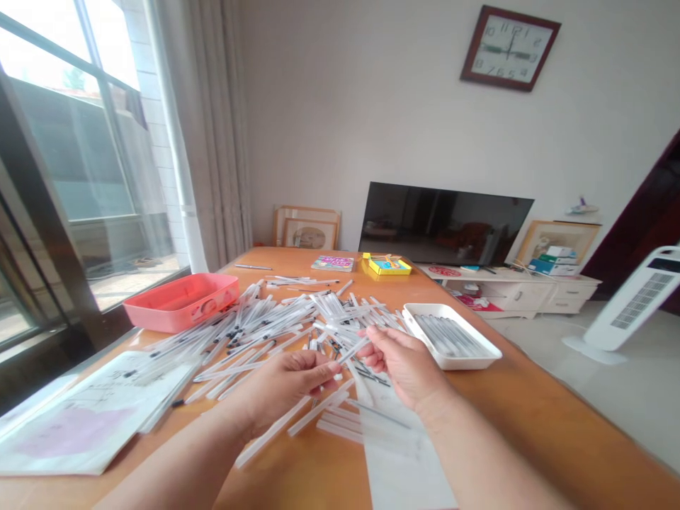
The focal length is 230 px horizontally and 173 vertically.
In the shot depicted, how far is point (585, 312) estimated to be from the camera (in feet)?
7.115

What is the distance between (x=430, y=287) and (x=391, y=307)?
0.274m

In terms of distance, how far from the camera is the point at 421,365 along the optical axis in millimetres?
250

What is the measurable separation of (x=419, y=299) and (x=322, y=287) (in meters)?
0.312

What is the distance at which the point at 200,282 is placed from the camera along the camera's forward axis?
64.6 centimetres

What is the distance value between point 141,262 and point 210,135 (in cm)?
283.0

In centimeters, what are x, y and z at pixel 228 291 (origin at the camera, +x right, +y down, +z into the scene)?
(-27.3, 11.9, 56.7)

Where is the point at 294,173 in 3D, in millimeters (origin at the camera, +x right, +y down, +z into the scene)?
(-331, -798, 1715)

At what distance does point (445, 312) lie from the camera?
536mm

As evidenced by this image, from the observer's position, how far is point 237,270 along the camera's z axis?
0.873m

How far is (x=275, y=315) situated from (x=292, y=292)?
0.170 metres

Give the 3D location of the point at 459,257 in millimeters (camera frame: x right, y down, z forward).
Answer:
(2542, 74, 4638)

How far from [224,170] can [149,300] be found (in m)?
0.865

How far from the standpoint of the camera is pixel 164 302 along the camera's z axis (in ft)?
1.838

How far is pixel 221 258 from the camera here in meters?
1.241

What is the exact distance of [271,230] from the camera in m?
1.872

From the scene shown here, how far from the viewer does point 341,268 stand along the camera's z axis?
0.932 m
